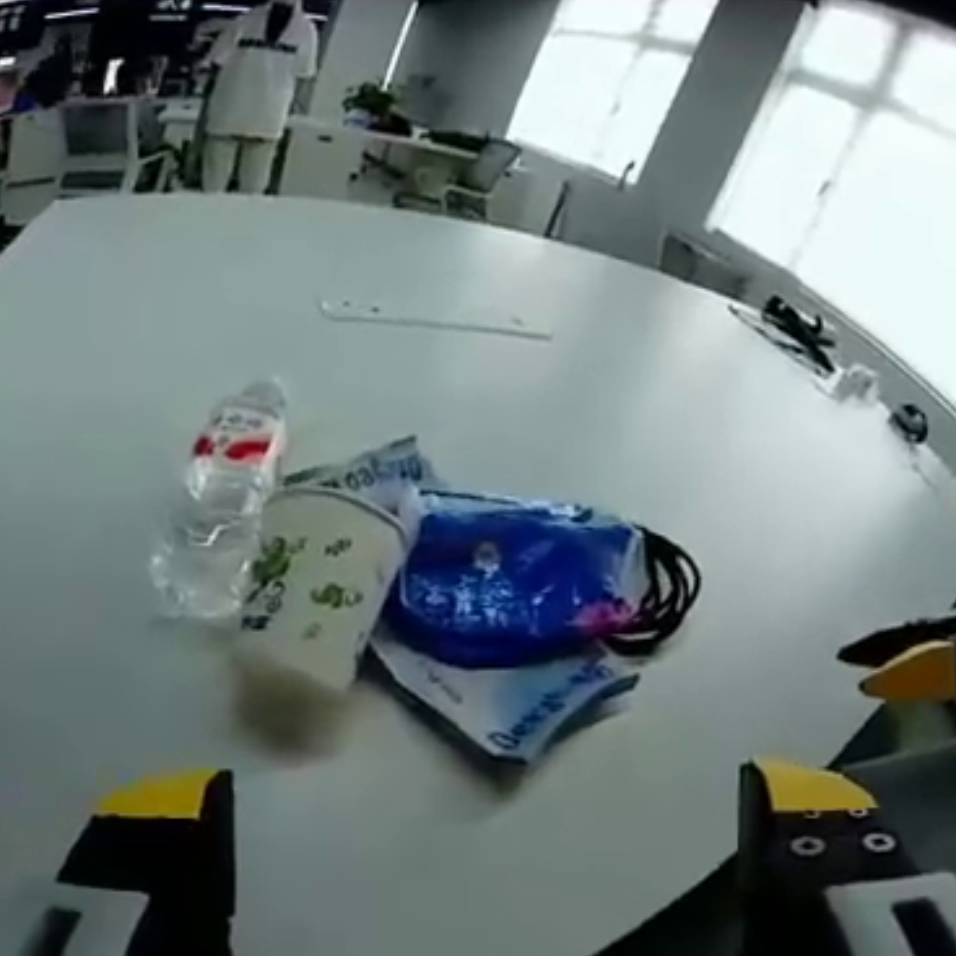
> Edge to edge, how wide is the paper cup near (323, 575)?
2.3 inches
